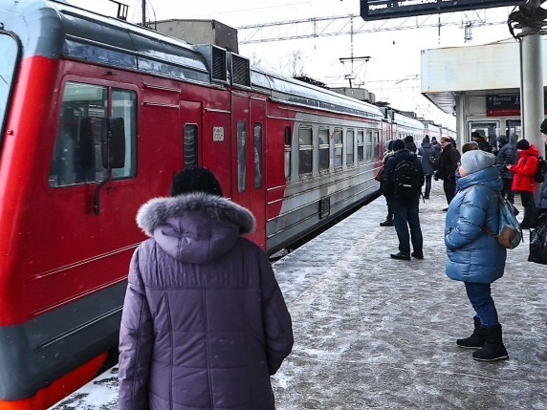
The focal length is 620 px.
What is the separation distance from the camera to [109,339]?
4.32 metres

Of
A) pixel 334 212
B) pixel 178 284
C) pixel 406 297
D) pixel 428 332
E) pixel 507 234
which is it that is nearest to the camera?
pixel 178 284

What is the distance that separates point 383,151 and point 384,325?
1477 centimetres

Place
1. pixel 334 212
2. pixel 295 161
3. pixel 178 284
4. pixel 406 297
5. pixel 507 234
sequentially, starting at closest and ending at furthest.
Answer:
pixel 178 284
pixel 507 234
pixel 406 297
pixel 295 161
pixel 334 212

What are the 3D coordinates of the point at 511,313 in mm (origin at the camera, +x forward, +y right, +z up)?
(6222, 2221, -1027)

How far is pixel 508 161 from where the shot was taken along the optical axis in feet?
43.0

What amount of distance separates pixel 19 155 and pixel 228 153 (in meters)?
3.35

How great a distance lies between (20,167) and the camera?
10.8ft

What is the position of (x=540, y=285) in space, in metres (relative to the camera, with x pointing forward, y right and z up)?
(7.38, 2.95, -0.89)

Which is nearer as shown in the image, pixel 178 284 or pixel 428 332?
pixel 178 284

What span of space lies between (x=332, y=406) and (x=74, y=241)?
193 centimetres

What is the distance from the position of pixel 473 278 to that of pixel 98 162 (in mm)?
2846

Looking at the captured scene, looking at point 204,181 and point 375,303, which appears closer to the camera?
point 204,181

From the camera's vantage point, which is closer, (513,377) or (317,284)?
(513,377)

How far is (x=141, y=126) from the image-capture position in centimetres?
462

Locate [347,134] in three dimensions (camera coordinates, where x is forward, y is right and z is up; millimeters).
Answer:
(14065, 1614, 1578)

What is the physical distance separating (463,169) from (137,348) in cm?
355

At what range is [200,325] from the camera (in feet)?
6.90

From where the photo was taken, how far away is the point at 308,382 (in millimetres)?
4379

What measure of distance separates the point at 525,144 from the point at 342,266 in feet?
12.7

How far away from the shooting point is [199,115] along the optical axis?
5.73m

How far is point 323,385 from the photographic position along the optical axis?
171 inches

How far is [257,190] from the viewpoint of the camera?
7.76m
